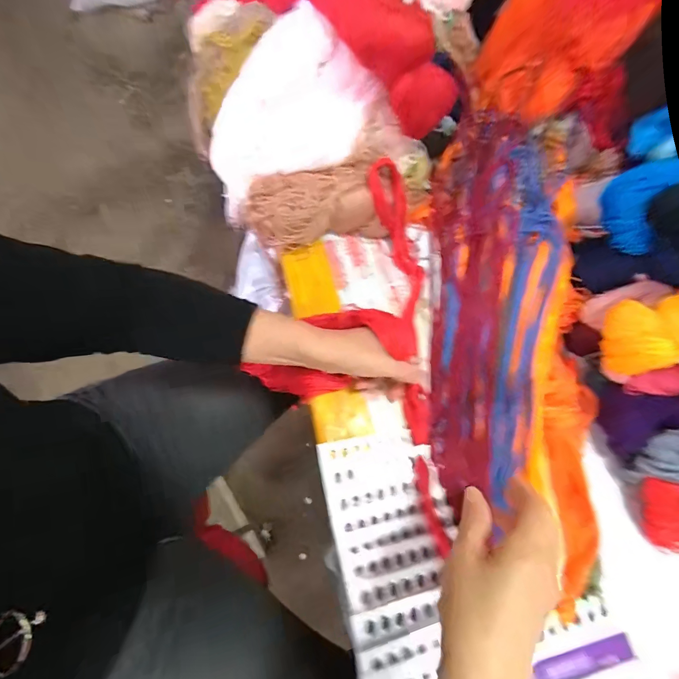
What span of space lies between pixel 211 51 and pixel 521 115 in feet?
1.447

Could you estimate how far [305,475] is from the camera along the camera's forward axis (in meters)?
0.982

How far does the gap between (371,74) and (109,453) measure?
0.539 m

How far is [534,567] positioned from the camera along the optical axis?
0.218 metres

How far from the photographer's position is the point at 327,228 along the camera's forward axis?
1.670 feet

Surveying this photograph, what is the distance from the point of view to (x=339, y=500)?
360 mm

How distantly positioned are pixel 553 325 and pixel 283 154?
0.425m

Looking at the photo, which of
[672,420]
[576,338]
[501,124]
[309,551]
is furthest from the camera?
[309,551]

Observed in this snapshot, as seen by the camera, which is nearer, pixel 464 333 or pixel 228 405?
pixel 464 333

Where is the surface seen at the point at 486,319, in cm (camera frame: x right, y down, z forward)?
(18.6, -2.5, 44.3)

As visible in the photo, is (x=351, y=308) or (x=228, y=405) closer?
(x=351, y=308)

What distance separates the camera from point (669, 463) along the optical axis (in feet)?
1.187

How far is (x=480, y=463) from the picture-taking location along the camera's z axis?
0.380m

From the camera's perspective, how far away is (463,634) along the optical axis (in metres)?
0.203

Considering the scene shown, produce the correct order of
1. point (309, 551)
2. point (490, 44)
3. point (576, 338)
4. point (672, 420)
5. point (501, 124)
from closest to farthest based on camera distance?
point (672, 420)
point (576, 338)
point (501, 124)
point (490, 44)
point (309, 551)

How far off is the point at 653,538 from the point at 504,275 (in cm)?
33.1

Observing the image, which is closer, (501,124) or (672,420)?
(672,420)

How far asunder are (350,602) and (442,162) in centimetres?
57.9

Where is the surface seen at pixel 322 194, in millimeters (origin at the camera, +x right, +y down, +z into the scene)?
(-23, -191, 463)

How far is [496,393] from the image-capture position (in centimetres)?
40.9

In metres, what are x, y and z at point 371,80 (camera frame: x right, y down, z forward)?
(0.038, -0.304, 0.412)

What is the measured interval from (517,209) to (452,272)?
4.24 inches

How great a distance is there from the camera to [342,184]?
1.532 ft
